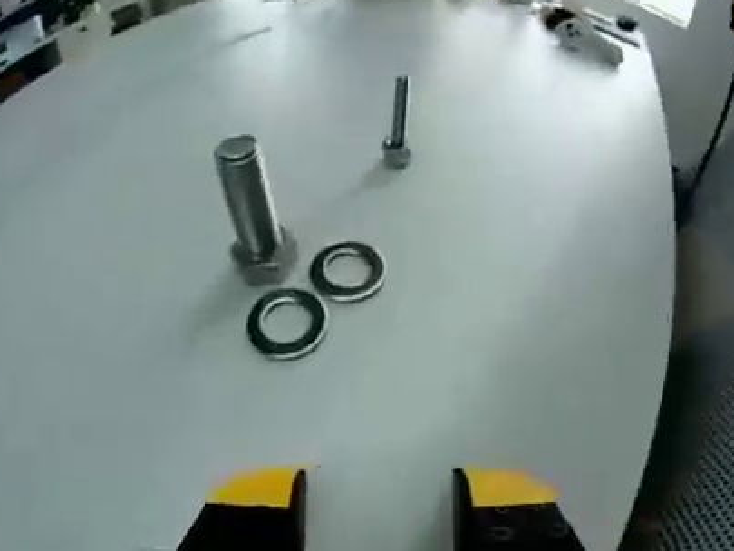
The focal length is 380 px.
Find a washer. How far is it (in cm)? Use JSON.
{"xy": [336, 292], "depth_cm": 17.2}
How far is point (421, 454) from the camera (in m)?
0.13
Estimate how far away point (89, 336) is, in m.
0.15
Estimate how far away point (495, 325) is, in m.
0.17
